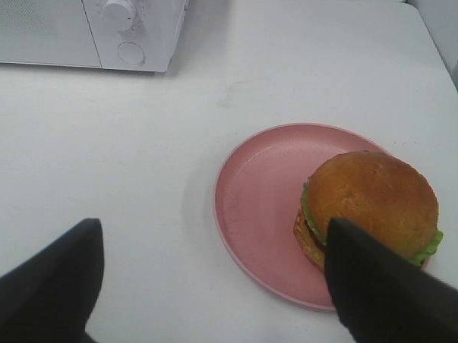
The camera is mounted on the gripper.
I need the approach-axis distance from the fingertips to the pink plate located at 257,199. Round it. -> About 26 centimeters along the axis.
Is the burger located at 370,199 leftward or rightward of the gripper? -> Right, as far as I can tell.
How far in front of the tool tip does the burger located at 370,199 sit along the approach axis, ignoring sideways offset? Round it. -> 14 centimeters forward.
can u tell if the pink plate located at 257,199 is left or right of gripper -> The answer is right.
